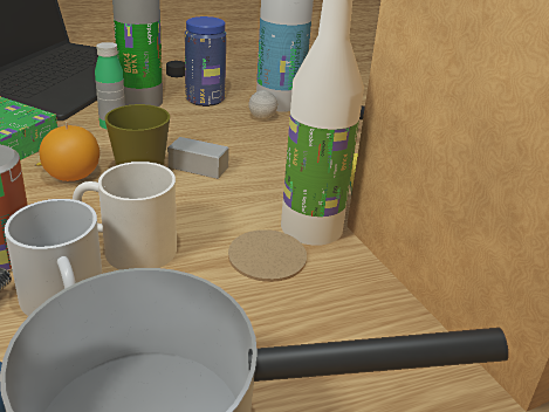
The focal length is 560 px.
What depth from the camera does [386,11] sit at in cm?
54.8

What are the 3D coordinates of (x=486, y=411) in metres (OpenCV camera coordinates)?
(0.176, 0.169, 0.491)

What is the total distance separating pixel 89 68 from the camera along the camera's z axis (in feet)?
3.542

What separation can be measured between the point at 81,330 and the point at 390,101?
0.362 meters

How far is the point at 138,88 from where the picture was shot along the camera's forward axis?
0.933 metres

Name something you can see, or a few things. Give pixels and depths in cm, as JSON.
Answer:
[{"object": "cup", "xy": [138, 141], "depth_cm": 69.9}]

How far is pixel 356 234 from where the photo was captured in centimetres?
68.6

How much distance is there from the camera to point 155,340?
0.503 metres

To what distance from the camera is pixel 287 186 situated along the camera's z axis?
0.650 metres

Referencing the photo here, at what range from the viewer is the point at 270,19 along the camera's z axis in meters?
0.907

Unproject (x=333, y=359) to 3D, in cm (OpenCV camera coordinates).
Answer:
(3.9, 10.3, 39.1)

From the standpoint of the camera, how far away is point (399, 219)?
60.0 centimetres
